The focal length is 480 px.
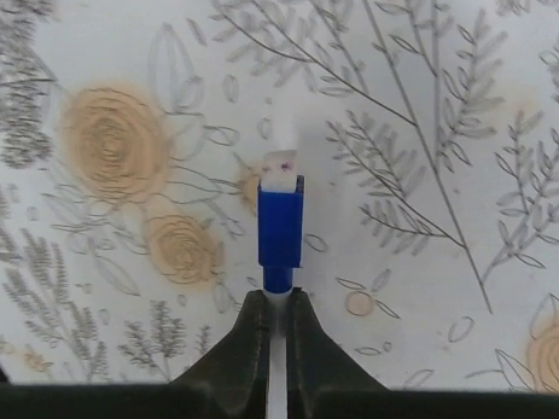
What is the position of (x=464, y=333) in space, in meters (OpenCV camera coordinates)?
(0.060, 0.040, 0.150)

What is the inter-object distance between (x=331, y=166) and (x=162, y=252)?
69 mm

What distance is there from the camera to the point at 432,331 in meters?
0.153

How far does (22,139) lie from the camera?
0.170 meters

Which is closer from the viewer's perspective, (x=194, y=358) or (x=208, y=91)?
(x=208, y=91)

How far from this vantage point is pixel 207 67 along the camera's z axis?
145 millimetres

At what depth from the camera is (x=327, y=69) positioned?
0.449 ft

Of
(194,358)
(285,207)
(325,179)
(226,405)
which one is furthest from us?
(194,358)

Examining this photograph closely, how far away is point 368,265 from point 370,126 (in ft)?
0.144

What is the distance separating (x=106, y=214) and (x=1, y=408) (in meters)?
0.144

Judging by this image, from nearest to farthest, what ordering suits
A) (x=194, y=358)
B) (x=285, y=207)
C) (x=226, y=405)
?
(x=226, y=405) → (x=285, y=207) → (x=194, y=358)

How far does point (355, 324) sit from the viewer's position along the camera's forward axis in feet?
0.523

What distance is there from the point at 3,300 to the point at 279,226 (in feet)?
0.465

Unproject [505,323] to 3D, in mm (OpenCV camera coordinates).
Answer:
(71, 36, 146)

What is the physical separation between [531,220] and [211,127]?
99mm

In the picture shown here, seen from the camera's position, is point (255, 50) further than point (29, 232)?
No

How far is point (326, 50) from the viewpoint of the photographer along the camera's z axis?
13.5cm

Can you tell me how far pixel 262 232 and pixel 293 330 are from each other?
0.097ft

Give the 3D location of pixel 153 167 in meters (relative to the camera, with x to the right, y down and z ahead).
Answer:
(-0.042, -0.014, 0.160)

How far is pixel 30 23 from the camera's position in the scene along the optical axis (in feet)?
0.510

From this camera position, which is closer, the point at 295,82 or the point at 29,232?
the point at 295,82

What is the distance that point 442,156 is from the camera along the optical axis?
0.136 metres

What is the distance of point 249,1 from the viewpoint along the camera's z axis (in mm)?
137
